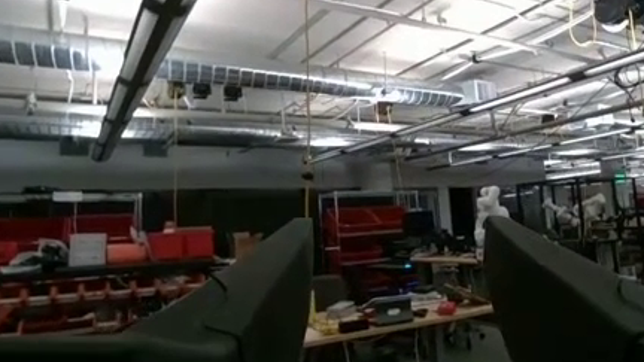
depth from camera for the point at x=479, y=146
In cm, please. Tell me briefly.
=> 553 centimeters, roughly.
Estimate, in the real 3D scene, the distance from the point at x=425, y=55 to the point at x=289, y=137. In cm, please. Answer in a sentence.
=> They're about 176 centimeters apart.
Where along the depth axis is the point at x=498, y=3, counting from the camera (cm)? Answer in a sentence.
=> I'd estimate 357 centimeters.
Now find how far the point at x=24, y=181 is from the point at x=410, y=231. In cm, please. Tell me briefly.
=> Estimated: 393 centimeters.
